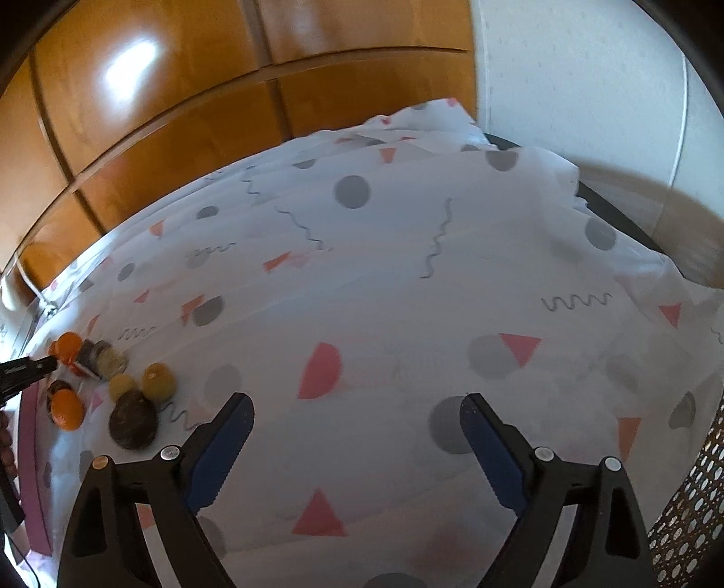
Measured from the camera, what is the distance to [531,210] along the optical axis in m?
0.196

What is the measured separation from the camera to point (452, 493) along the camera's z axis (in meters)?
0.103

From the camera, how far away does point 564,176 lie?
7.00 inches

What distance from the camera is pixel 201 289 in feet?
0.737

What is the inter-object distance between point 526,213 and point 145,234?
17.13 inches

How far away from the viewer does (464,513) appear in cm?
9.6

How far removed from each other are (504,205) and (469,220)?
0.038m

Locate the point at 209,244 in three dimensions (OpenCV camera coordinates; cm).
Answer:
(-16.1, -7.8, 27.0)

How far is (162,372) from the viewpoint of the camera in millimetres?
153

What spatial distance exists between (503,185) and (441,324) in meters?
0.142

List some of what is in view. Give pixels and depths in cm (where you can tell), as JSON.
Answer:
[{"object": "perforated metal basket", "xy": [688, 520]}, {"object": "patterned tablecloth", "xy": [407, 294], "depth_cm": 18.1}, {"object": "dark round fruit", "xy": [134, 425], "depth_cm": 12.7}]

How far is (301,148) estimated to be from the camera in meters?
0.377

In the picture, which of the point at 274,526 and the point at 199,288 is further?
the point at 199,288

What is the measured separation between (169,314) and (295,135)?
34.7 cm

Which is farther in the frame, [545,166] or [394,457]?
[545,166]

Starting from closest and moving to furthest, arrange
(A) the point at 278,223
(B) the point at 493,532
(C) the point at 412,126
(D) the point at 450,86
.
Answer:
(B) the point at 493,532
(A) the point at 278,223
(C) the point at 412,126
(D) the point at 450,86

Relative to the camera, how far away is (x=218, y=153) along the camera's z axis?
355 millimetres

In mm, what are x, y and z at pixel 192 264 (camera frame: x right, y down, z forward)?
(-171, -54, 254)
